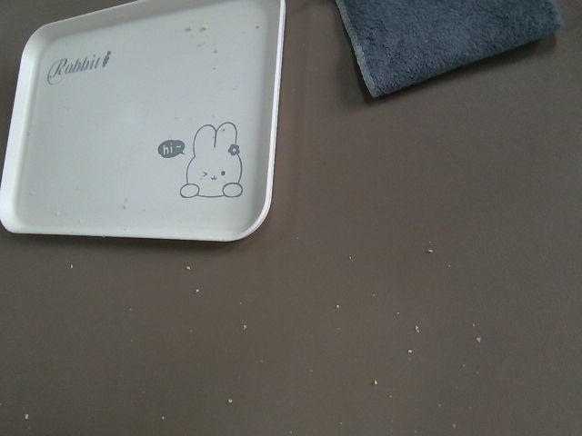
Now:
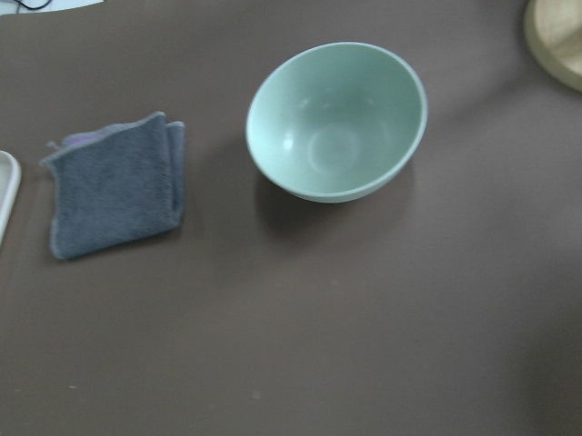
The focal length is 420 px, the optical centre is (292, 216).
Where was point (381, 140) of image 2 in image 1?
out of view
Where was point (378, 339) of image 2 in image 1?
out of view
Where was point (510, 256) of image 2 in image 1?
out of view
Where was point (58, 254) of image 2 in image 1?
[373, 90]
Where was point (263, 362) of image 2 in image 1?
out of view
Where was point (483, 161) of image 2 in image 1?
out of view
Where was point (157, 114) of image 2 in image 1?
out of view
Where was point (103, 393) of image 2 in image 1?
[476, 257]
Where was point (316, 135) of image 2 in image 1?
out of view
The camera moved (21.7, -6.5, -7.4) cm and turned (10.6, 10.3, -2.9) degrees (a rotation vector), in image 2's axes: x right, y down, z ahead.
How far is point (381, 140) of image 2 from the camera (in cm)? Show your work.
Same point in image 1: out of view, so can't triangulate
Estimated depth ≈ 34.8 cm
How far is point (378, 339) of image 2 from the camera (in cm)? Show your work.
Same point in image 1: out of view, so can't triangulate
Estimated depth ≈ 31.1 cm
